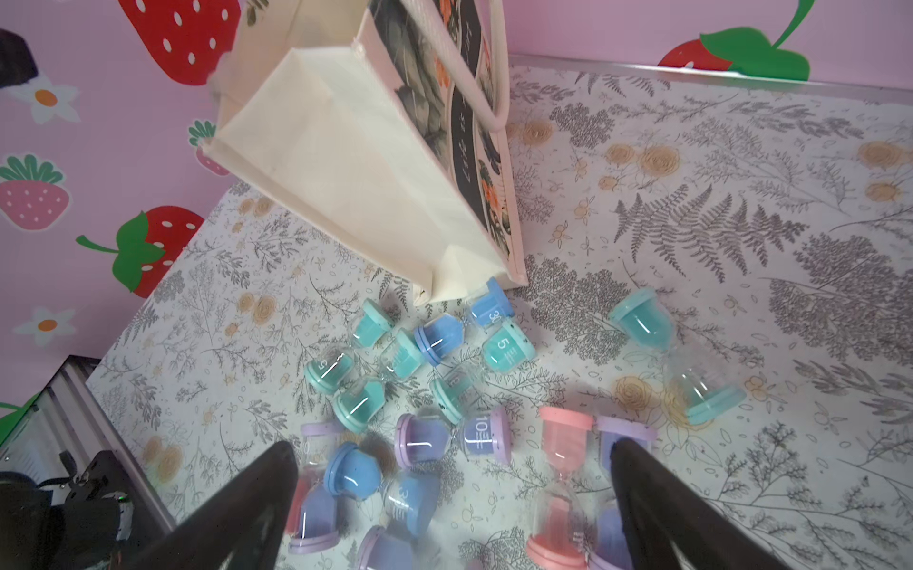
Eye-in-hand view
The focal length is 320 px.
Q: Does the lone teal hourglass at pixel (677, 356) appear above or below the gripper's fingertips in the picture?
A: above
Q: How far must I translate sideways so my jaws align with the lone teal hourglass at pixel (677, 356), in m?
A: right by 0.198
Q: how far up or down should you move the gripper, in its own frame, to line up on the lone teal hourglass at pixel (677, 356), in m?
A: down by 0.095
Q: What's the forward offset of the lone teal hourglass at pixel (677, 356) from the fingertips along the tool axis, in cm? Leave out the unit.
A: 16.3
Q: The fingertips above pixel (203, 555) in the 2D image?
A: yes
